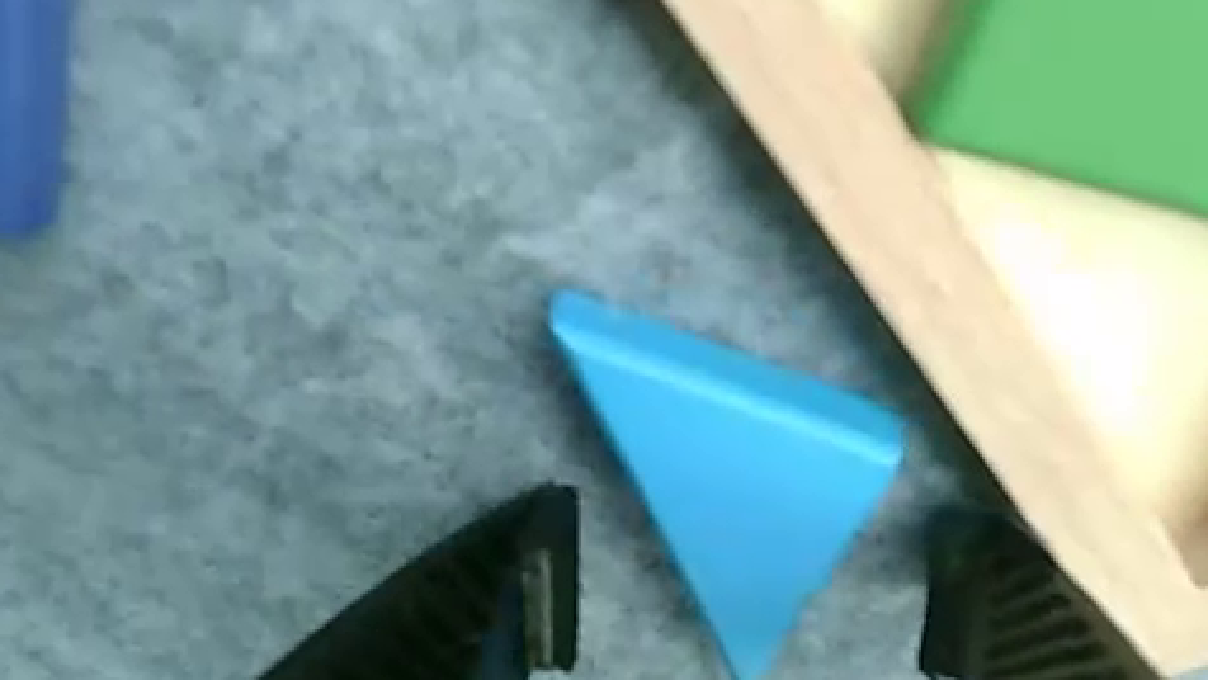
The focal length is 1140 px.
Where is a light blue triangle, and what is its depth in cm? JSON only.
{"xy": [739, 460], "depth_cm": 10.3}
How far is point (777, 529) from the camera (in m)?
0.11
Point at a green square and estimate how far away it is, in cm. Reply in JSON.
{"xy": [1196, 1], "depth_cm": 7.9}
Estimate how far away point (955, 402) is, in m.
0.10
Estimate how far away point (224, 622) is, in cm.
12.9
